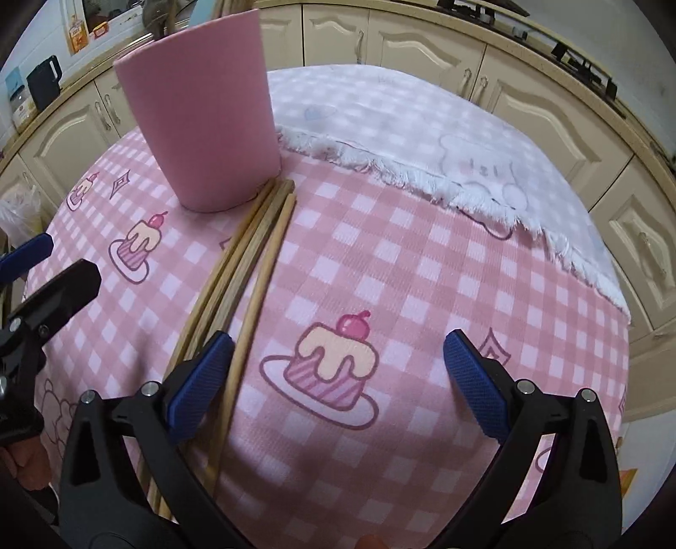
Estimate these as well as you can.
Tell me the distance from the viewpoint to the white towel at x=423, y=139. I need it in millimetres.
~189 mm
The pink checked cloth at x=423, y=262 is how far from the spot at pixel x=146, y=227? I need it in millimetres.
~183 mm
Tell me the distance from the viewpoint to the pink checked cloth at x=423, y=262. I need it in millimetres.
~136 mm
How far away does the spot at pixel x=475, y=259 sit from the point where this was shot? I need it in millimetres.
~138 mm
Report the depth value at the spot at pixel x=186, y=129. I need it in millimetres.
~98 mm
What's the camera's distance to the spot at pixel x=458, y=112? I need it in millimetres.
~222 mm
